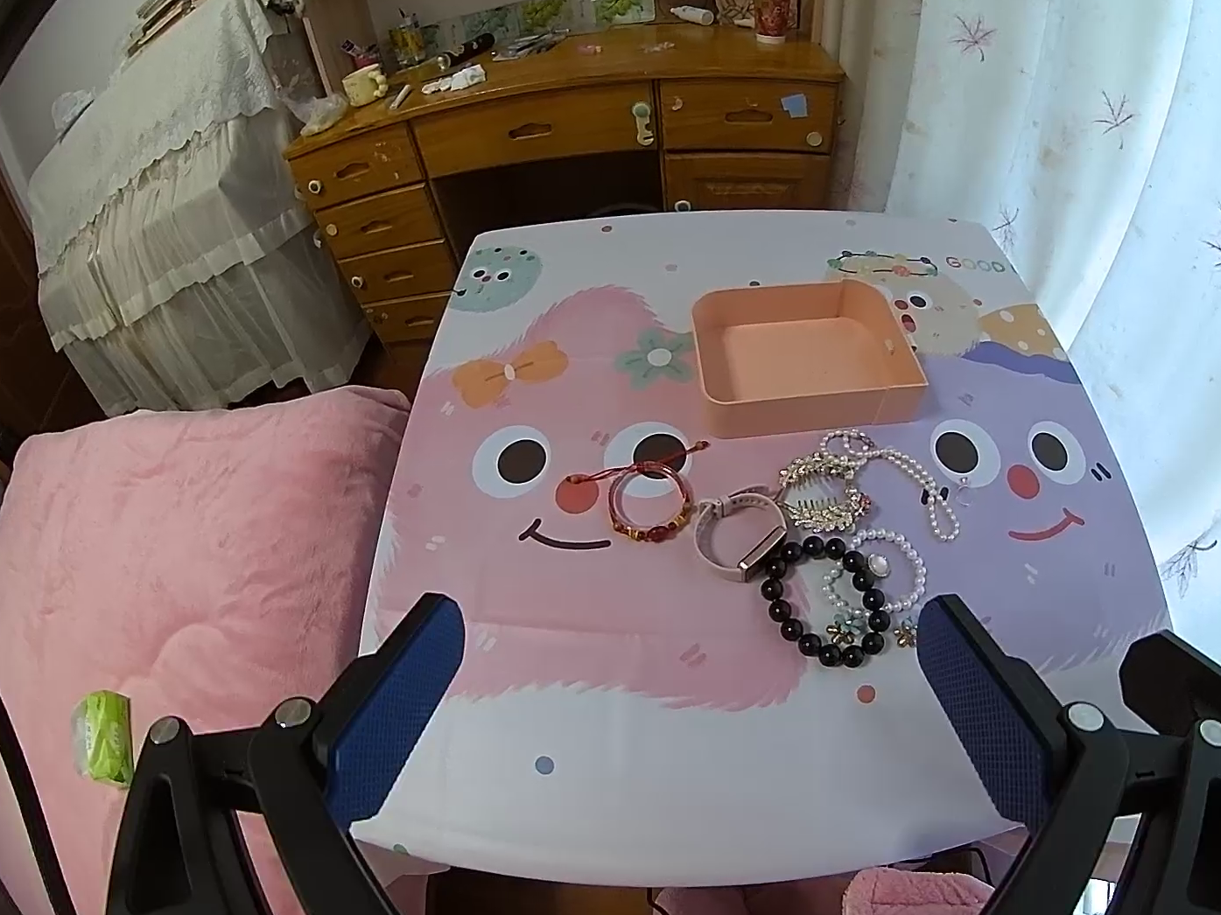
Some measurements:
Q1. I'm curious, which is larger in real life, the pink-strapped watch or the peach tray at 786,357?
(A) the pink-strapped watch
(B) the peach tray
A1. (B) the peach tray

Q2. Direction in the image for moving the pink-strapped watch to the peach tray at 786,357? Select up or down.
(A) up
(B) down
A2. (A) up

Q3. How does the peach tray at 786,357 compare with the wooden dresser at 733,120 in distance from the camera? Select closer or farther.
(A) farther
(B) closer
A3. (B) closer

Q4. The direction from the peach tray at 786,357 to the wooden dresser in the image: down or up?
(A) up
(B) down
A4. (A) up

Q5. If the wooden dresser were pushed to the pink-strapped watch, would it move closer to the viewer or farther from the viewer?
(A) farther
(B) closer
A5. (B) closer

